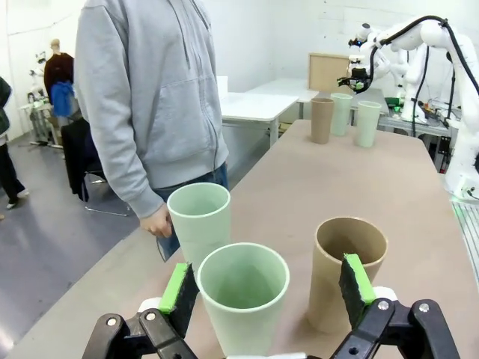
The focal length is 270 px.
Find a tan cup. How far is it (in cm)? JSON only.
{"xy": [322, 106], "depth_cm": 89.0}
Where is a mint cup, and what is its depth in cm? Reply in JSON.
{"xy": [243, 277], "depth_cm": 29.5}
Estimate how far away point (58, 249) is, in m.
1.735
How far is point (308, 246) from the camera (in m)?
0.505
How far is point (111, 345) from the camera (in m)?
0.070
